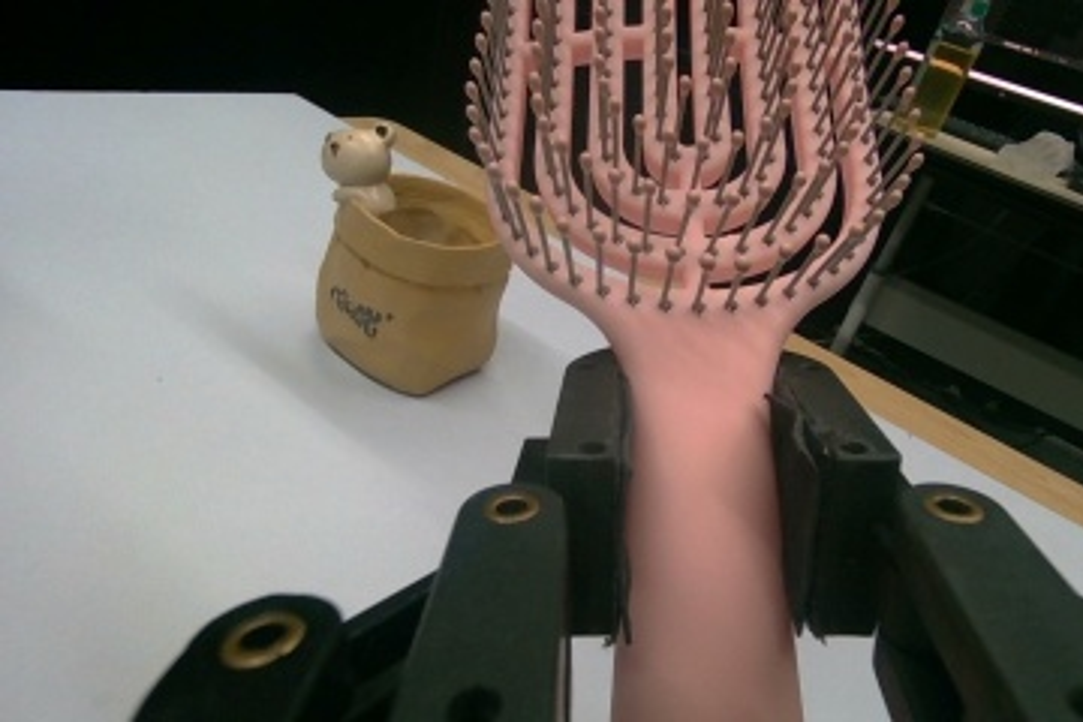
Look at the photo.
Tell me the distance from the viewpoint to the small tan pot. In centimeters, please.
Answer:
It's roughly 26.2 centimeters from the lens.
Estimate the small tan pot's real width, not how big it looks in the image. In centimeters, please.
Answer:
Something like 7.7 centimeters.
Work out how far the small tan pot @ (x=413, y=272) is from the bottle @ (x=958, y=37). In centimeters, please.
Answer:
I'd say 113.9 centimeters.
